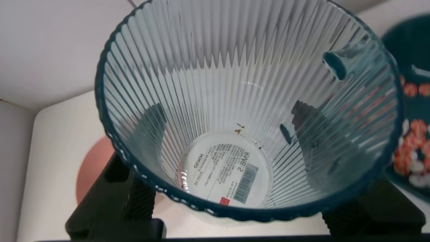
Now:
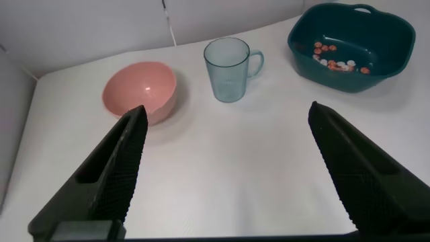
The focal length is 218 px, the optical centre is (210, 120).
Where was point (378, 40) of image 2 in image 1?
out of view
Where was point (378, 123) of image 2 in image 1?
out of view
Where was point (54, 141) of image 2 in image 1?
[50, 209]
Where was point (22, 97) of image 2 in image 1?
[20, 148]
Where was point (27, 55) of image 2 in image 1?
[15, 97]
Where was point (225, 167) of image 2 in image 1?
out of view
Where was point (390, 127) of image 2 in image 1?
out of view
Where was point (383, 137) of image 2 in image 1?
out of view
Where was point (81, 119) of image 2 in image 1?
[74, 182]
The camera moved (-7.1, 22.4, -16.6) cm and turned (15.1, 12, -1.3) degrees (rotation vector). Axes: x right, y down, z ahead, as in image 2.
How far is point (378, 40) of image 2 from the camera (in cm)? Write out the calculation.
Match in image 1: out of view, so can't triangulate
Depth by eye: about 47.0 cm
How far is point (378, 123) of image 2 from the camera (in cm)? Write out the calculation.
Match in image 1: out of view, so can't triangulate
Depth by eye: about 40.0 cm
